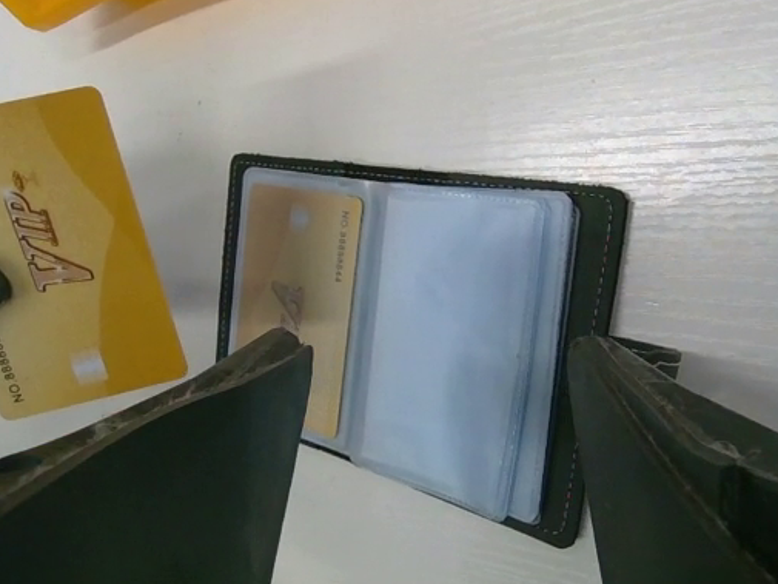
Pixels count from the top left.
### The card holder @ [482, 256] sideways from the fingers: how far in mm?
right 13 millimetres

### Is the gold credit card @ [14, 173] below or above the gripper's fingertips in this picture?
above

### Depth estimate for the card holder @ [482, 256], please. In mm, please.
around 202 millimetres

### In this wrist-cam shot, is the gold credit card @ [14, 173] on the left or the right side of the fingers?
left

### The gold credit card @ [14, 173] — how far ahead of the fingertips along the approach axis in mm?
around 52 millimetres

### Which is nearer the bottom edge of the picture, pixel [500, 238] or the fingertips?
the fingertips

